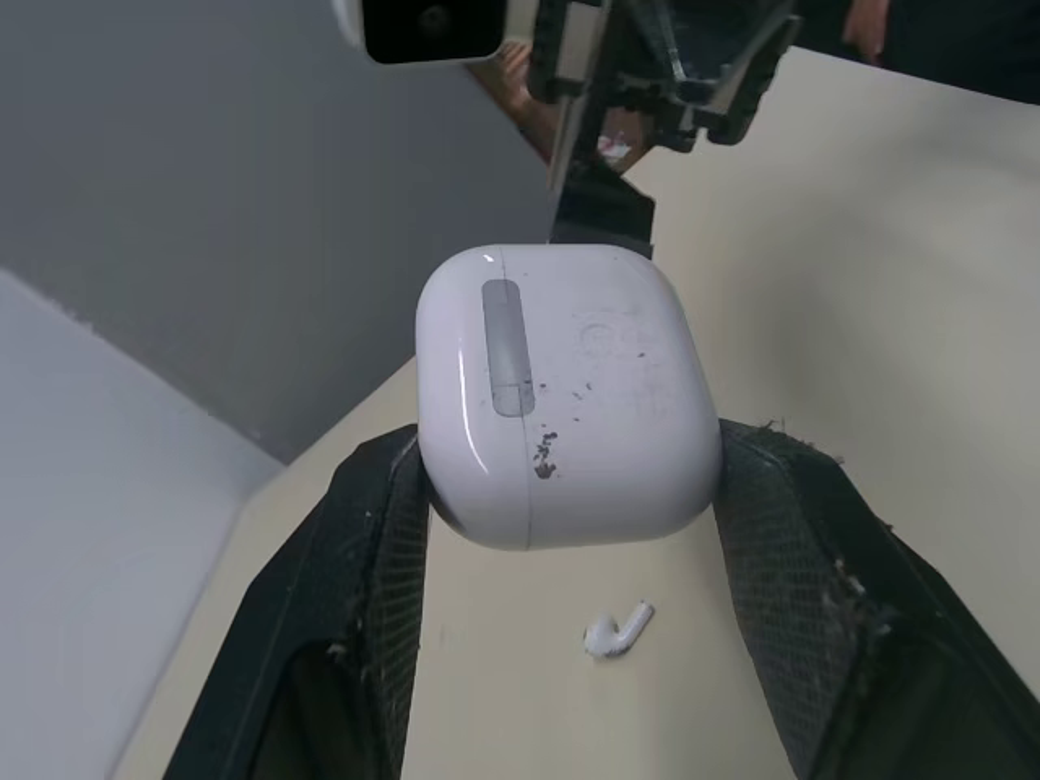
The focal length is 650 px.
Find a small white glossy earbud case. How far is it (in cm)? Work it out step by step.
Pixel: (569, 423)
Endpoints: (420, 400), (707, 390)
Span in pixels = sqrt((707 - 420)^2 + (400 - 390)^2) = 287 px
Physical span: about 4.1 cm
Depth = focal length * physical span / span in pixels = 650 * 4.1 / 287 = 9.3 cm
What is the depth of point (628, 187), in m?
0.16
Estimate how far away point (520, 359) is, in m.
0.09
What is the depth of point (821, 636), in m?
0.07
